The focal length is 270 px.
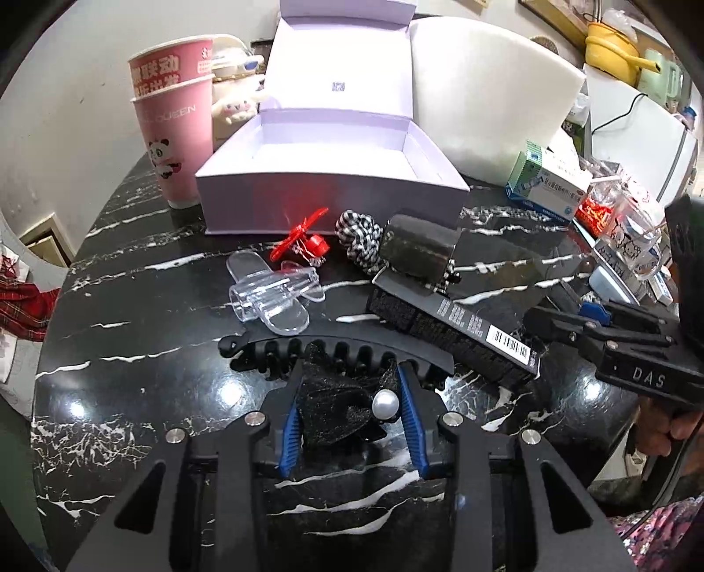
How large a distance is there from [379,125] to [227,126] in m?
0.214

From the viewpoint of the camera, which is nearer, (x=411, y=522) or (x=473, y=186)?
(x=411, y=522)

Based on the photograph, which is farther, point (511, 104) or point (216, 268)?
point (511, 104)

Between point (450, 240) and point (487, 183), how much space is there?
0.950 feet

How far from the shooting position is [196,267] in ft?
0.615

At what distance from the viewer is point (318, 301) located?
176mm

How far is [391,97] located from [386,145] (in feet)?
0.257

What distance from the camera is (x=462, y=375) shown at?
0.505 ft

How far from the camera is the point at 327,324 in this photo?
5.74 inches

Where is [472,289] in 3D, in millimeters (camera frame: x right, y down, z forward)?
(98, -7, 202)

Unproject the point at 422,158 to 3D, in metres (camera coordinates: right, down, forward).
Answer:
(0.088, -0.171, 0.292)

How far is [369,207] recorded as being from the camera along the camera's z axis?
20.4cm

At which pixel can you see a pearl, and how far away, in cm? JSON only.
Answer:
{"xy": [385, 405], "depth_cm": 9.0}

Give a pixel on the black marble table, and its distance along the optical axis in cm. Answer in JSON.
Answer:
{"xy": [131, 334], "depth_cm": 14.3}

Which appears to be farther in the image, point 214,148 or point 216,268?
point 214,148

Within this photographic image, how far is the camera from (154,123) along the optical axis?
0.494 feet

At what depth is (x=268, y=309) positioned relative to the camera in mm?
145

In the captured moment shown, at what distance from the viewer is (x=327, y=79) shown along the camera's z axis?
0.299 metres

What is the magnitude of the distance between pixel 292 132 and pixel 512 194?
13.15 inches
